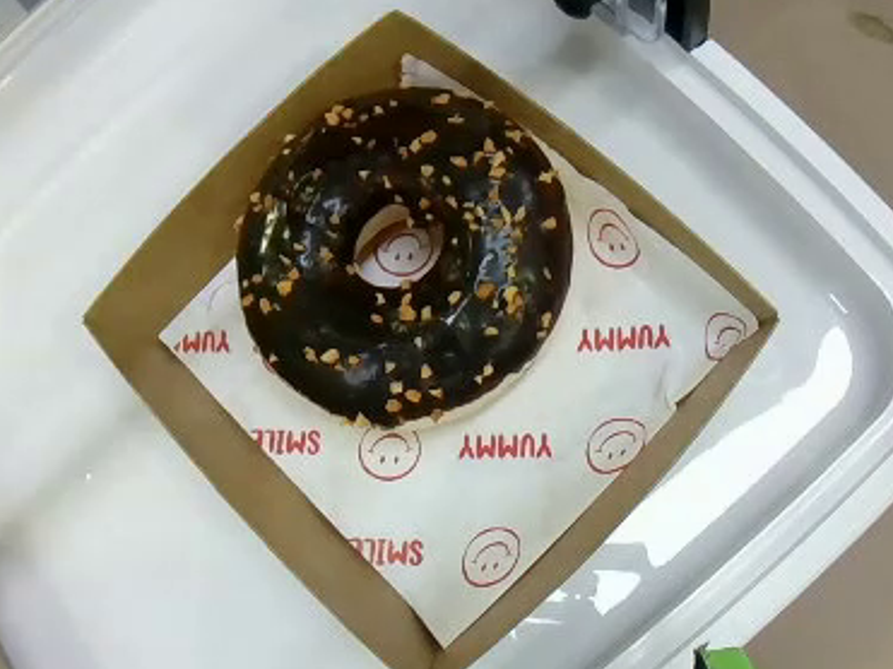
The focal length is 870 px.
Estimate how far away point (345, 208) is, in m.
0.226
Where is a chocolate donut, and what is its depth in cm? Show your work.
Position in the image: (381, 357)
Edge pixels: (241, 285), (570, 225)
Size in the image = sqrt((570 - 241)**2 + (285 - 225)**2) = 334 px
True size ~ 8.9 cm
Depth = focal length * true size / size in the image = 870 * 8.9 / 334 = 23.2 cm
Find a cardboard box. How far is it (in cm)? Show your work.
Position in the image: (188, 249)
Edge pixels: (225, 157), (617, 521)
Size in the image = sqrt((617 - 225)**2 + (521 - 157)**2) = 535 px
True size ~ 14.8 cm
Depth = focal length * true size / size in the image = 870 * 14.8 / 535 = 24.1 cm
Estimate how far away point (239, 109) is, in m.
0.274
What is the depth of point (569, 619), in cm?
23.0
